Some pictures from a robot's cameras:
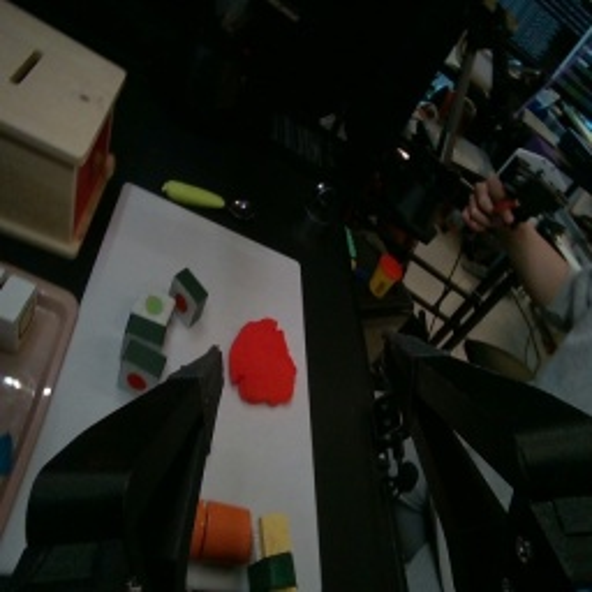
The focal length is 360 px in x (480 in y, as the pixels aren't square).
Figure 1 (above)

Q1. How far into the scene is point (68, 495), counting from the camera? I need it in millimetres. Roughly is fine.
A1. about 69 mm

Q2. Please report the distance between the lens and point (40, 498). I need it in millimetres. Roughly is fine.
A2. about 69 mm

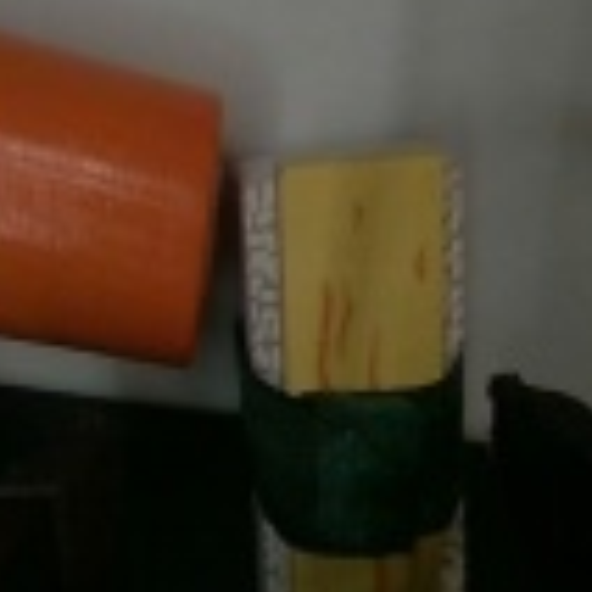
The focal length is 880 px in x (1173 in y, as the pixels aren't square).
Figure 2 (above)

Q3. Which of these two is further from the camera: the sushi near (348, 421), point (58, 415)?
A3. point (58, 415)

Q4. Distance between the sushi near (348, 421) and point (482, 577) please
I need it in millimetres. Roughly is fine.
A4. about 62 mm

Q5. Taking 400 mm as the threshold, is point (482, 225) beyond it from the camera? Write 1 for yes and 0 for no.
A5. 0

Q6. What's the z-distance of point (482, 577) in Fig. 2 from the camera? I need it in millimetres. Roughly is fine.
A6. about 188 mm

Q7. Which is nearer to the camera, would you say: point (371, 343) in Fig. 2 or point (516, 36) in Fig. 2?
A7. point (371, 343) in Fig. 2

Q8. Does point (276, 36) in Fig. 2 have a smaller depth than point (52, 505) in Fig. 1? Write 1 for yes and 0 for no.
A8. 0

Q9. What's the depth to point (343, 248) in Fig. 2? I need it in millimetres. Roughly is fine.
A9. about 141 mm

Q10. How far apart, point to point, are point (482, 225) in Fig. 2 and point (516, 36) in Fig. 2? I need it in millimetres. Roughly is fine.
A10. about 28 mm

